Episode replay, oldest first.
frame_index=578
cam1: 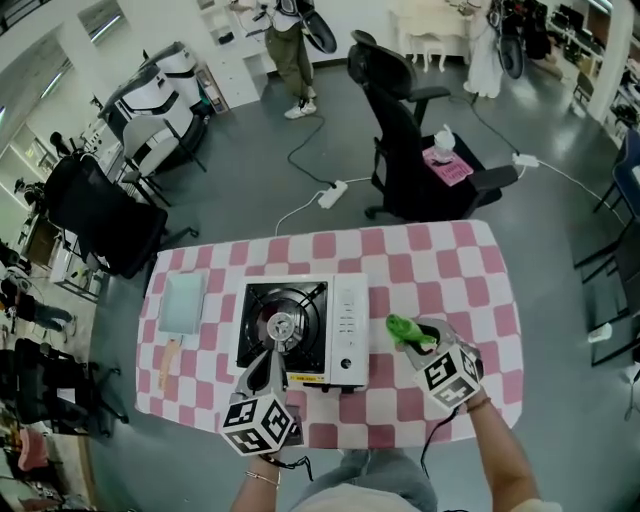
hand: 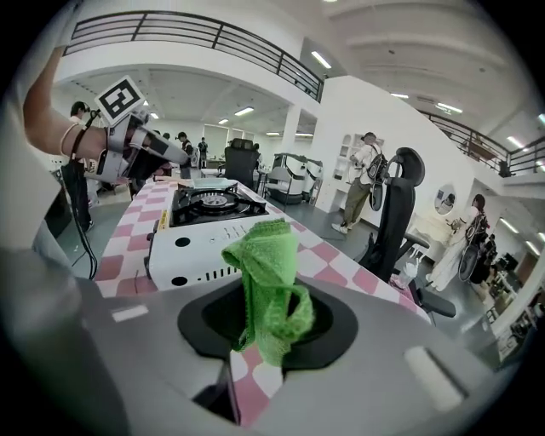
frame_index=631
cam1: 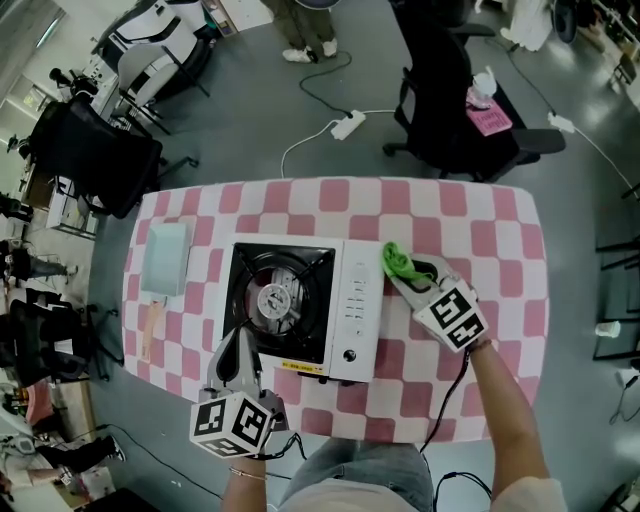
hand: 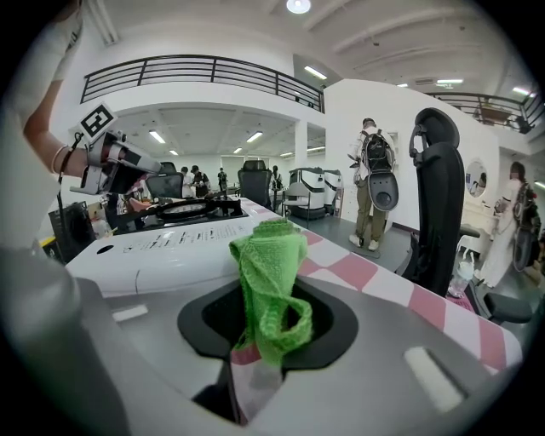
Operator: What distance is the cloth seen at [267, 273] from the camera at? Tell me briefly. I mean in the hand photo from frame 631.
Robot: 7.5 centimetres, roughly.
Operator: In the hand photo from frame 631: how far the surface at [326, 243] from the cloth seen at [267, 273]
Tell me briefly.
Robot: About 24.8 centimetres apart.
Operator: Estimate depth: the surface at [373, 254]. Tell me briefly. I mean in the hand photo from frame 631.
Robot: Approximately 136.1 centimetres.
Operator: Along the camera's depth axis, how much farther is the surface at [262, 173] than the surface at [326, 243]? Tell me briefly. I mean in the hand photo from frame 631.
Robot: The surface at [262, 173] is 159.6 centimetres farther back.
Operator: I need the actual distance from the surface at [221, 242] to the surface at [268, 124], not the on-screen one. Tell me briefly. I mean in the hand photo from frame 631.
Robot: Straight line: 440.7 centimetres.
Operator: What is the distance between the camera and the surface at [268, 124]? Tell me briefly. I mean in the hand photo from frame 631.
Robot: I'd estimate 353.6 centimetres.
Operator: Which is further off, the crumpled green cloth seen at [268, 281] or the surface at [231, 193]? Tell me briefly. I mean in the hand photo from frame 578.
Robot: The more distant is the surface at [231, 193].
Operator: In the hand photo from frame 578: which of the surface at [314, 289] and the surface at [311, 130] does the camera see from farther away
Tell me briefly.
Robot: The surface at [311, 130] lies farther out.
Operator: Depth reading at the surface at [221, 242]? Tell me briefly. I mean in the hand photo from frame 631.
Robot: Depth: 11.4 centimetres.
